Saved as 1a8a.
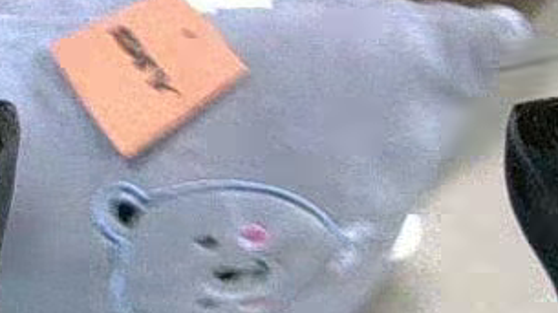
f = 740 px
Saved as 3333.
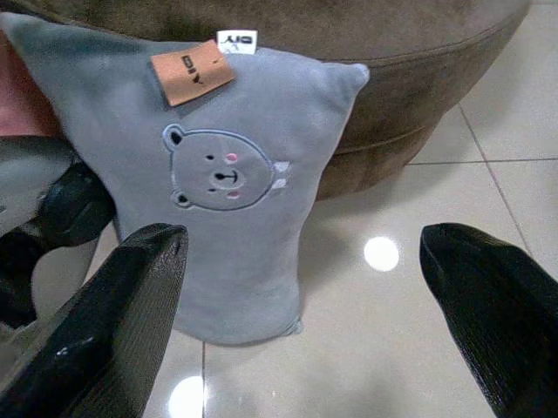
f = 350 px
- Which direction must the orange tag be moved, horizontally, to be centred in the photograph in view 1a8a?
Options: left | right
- right
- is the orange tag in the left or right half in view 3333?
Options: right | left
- left
